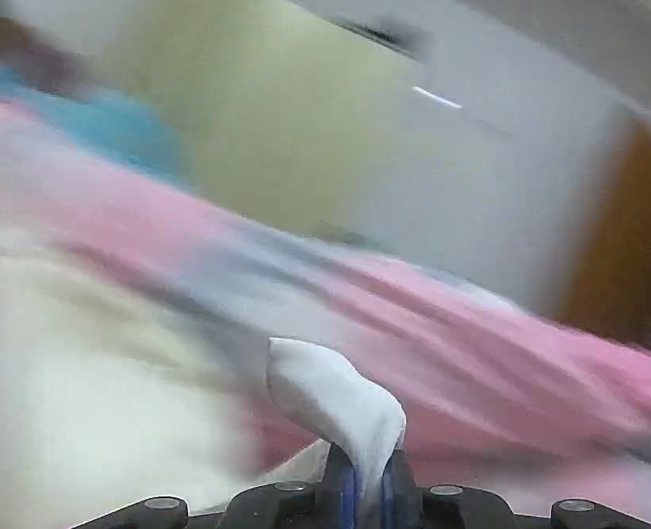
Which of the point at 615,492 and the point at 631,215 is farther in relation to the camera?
the point at 631,215

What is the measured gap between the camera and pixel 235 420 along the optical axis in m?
0.53

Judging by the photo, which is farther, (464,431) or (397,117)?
(397,117)

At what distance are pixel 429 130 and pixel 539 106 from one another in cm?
57.5

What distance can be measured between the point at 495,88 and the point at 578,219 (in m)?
0.75

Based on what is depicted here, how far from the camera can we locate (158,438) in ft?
1.38

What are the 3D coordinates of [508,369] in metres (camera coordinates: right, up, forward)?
(0.234, -0.133, 0.727)

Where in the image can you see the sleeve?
(335,392)

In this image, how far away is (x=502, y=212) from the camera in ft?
9.00

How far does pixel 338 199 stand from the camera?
2338mm

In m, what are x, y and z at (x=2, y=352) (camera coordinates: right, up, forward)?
(-0.224, -0.055, 0.364)

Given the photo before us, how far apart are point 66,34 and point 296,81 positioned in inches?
36.88

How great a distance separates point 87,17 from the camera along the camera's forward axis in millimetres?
1779

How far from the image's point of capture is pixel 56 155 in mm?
645

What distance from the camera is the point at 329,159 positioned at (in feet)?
7.64

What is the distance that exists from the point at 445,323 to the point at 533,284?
2.21 m

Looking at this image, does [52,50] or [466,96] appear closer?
[52,50]

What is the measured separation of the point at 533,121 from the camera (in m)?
2.73
